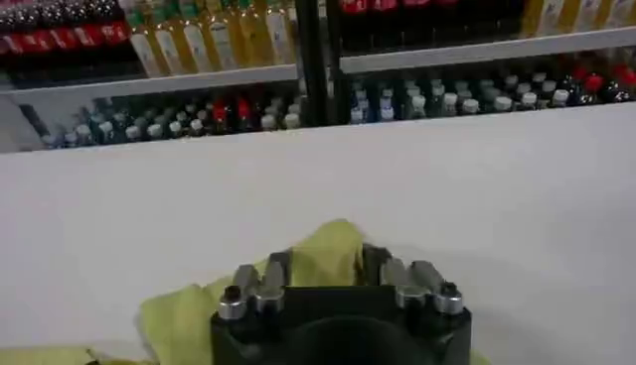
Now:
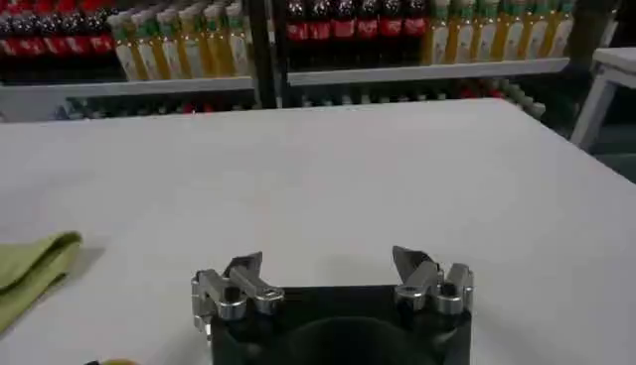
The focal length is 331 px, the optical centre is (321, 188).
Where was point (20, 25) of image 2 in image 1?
[22, 16]
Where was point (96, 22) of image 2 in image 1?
[106, 6]
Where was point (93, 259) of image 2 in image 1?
out of view
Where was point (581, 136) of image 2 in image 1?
out of view
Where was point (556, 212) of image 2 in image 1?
out of view
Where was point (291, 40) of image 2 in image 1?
[345, 13]
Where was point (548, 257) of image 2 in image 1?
out of view
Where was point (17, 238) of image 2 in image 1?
out of view
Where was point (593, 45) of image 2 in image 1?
out of view
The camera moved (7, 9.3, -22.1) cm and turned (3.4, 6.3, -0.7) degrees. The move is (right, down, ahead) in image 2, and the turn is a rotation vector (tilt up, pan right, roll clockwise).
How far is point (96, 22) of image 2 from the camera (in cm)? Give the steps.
Match in image 1: (106, 6)
Lens distortion: small
Without the rotation = (106, 6) rotated by (-3.4, -6.3, 0.7) degrees = (61, 14)
Disparity in x = 61 - 96 = -35 px
Pixels from centre = 61 - 321 = -260 px
Depth = (focal length × move right - pixels from centre × move ahead) / disparity = (331 × 7 - (-260) × (-22.1)) / (-35) = (2317 - 5746) / (-35) = -3429 / (-35) = 98.0 cm
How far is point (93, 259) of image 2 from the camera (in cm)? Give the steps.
Match in image 1: out of view, so can't triangulate
Depth ≈ 30.8 cm
